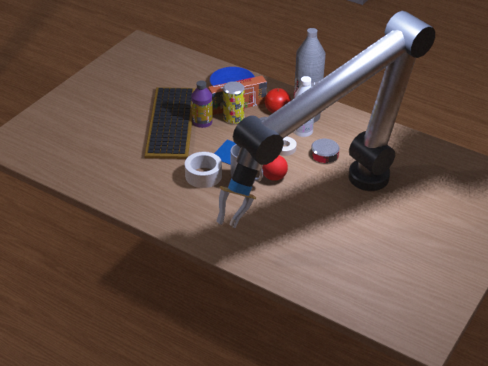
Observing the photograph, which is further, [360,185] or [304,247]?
[360,185]

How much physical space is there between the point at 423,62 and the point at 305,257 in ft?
6.907

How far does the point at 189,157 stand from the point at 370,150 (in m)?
0.526

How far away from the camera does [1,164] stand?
2663 mm

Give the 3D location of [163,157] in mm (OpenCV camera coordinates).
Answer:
(-241, -76, 2682)

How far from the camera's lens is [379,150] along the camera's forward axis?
8.218 ft

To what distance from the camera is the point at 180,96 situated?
290.9 cm

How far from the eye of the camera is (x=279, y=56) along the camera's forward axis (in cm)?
424.9

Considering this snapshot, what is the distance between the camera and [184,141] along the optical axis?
272.6cm

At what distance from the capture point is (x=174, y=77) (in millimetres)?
3017

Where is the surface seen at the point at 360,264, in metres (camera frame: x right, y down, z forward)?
(0.306, 0.214, 2.362)

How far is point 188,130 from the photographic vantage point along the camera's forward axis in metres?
2.771

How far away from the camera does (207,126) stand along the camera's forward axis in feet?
9.212

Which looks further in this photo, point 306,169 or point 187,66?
point 187,66

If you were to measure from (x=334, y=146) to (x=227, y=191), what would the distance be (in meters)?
0.521

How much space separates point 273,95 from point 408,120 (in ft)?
4.011

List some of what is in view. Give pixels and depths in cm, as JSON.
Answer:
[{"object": "keyboard", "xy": [170, 124], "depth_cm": 279.4}]

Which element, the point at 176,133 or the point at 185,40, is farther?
the point at 185,40
